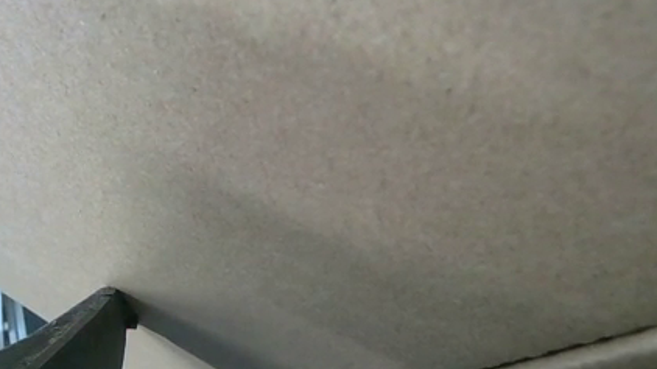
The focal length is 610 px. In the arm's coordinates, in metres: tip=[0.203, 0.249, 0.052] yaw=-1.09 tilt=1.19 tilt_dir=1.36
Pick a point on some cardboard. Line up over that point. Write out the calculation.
Cardboard: pixel (418, 115)
Where the gripper would land: (267, 297)
Error right in the picture: about 0.077 m
Error up in the picture: about 0.050 m
Picture right, in the arm's axes = (cos(yaw), sin(yaw)) = (cos(-1.09), sin(-1.09)) = (0.462, -0.887)
Picture up, in the arm's axes = (-sin(yaw), cos(yaw)) = (0.887, 0.462)
Move = error right * picture right + error up * picture up = 0.077 * (0.462, -0.887) + 0.050 * (0.887, 0.462) = (0.080, -0.045) m
New position = tip + move = (0.203, 0.249) + (0.080, -0.045) = (0.283, 0.204) m
Length of the move = sqrt(0.080^2 + (-0.045)^2) = 0.092 m
Lined up to begin with (within 0.02 m)? 0.092 >= 0.02, so no
